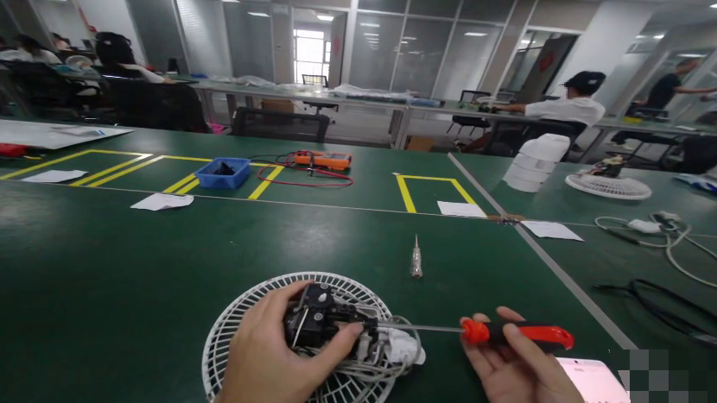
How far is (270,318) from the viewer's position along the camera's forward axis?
0.799 ft

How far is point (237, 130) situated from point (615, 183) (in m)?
1.43

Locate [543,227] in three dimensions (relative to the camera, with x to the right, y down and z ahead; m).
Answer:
(0.435, 0.081, 0.656)

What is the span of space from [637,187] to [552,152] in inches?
14.55

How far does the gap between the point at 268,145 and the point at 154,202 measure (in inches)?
28.46

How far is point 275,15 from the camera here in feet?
15.31

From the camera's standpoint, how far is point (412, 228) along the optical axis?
23.02 inches

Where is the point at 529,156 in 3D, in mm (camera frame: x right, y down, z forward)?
(498, -177, 801)

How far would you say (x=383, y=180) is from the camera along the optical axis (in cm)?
82.5

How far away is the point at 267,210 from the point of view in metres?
0.61

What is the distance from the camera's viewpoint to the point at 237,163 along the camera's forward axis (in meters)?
0.74

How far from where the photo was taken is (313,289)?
11.19 inches

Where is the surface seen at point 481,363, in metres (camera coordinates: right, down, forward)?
(0.124, 0.218, 0.287)

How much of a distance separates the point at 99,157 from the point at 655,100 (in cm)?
721.5

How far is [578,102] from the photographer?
7.571ft

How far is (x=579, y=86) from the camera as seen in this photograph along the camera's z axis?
2.31 meters

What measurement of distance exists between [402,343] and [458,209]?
0.48 metres

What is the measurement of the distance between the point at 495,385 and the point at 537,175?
2.450 feet
